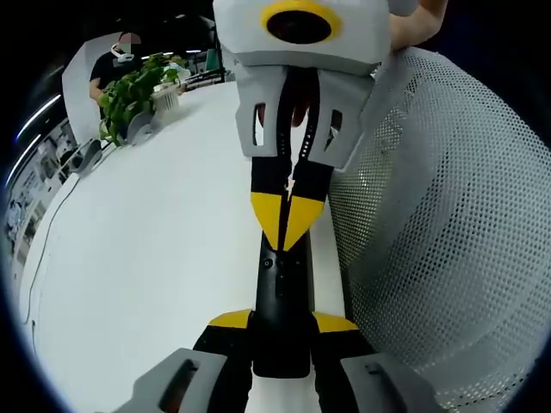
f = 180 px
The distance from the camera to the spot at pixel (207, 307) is 12.5 centimetres.
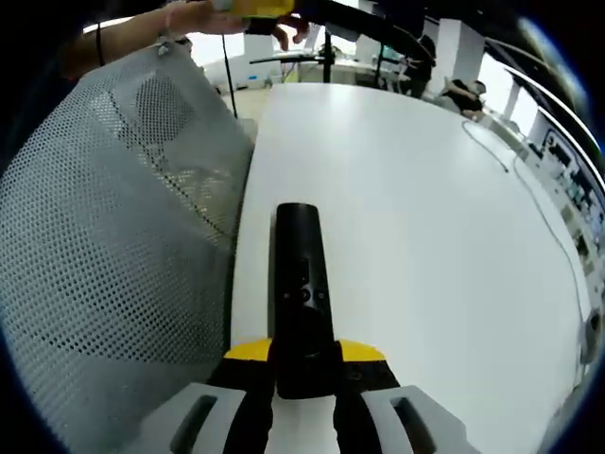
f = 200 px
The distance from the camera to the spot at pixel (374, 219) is 18.6 centimetres.
